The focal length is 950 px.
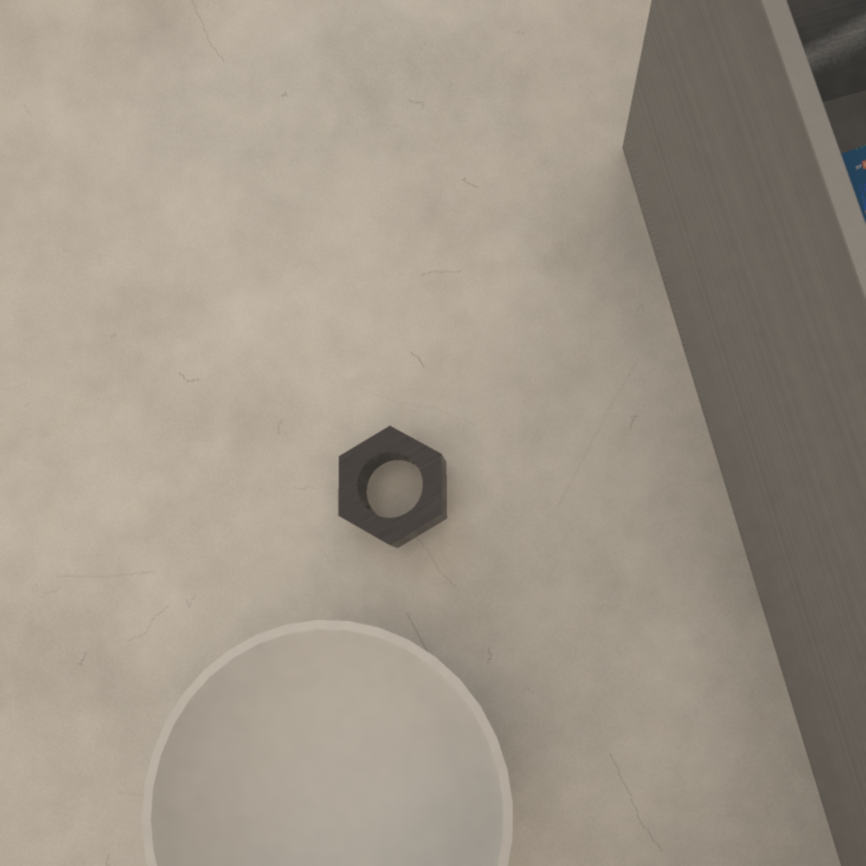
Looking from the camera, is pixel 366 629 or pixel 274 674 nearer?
pixel 366 629

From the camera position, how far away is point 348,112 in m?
0.40

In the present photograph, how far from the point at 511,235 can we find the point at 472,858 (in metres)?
0.23

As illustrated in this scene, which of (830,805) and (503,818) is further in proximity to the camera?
(830,805)

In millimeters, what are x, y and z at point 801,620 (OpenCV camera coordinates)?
(117, 59, 299)

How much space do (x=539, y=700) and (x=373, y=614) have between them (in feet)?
0.23

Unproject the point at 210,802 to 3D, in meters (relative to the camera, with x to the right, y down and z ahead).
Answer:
(-0.079, 0.131, 0.335)

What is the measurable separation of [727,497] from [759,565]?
0.03 meters

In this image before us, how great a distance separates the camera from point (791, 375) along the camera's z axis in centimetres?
24.9

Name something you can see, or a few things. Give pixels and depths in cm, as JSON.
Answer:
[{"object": "nut", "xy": [362, 470], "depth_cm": 35.2}]

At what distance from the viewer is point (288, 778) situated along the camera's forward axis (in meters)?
0.35

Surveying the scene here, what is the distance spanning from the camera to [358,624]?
1.021ft

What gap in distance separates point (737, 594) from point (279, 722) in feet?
0.58

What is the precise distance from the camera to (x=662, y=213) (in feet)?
1.13

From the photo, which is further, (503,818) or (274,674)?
(274,674)

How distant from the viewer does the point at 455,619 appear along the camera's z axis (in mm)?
357

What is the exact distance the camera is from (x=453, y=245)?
15.08 inches

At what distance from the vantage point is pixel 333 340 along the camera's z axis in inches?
15.01
